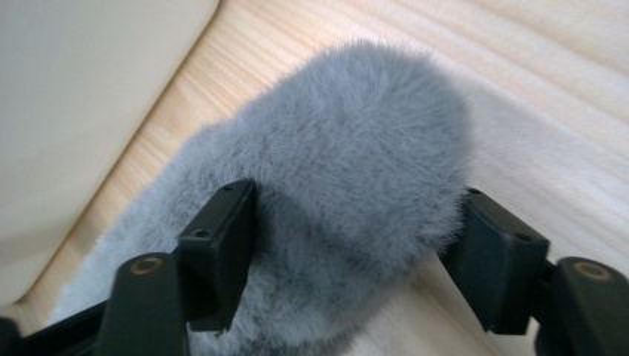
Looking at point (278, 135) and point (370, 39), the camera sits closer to point (278, 135).
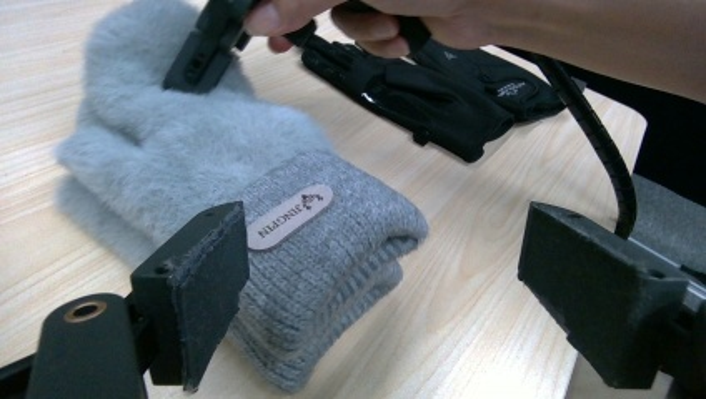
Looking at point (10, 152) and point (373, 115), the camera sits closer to point (10, 152).
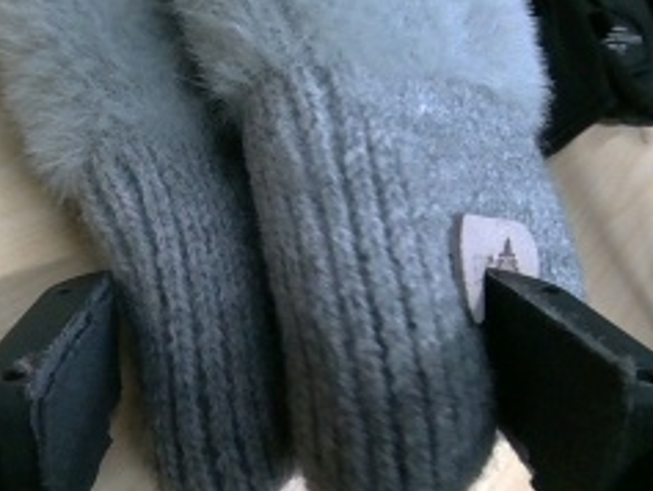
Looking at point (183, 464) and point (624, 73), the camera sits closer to point (183, 464).
